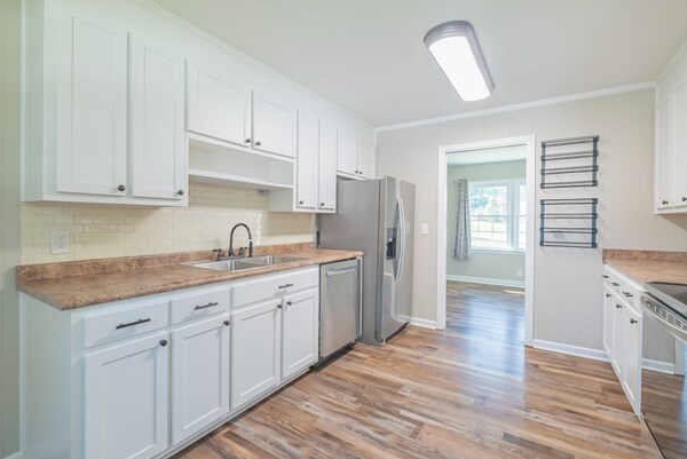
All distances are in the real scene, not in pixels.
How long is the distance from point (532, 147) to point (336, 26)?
237 centimetres

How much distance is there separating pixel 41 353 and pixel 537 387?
3.09m

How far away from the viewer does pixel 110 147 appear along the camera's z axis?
5.28ft

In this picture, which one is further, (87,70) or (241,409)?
(241,409)

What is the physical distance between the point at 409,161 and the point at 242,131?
228 cm

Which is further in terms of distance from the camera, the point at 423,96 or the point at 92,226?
the point at 423,96

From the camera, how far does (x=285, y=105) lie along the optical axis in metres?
2.68

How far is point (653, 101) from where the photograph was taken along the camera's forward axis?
279 cm

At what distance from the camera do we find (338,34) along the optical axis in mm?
2064

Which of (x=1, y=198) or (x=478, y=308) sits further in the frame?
(x=478, y=308)

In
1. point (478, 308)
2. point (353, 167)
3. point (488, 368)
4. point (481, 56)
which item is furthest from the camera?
point (478, 308)

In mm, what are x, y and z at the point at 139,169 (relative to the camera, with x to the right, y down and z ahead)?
(-1125, -328, 1724)

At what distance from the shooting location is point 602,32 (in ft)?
6.66

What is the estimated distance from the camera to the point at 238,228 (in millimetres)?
2699

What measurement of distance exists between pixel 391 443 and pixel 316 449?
0.42 metres

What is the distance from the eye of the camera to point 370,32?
203 cm

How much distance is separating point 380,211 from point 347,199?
39 cm

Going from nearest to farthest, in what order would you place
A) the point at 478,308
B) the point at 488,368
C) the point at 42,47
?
the point at 42,47
the point at 488,368
the point at 478,308

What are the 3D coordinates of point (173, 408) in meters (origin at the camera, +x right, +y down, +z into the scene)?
(-0.85, 0.89, 1.59)

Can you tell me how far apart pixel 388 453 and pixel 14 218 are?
7.42ft

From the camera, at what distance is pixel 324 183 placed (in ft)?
10.4

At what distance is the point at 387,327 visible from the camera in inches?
128

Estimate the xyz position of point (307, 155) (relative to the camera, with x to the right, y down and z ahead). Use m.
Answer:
(-0.34, -0.69, 2.93)
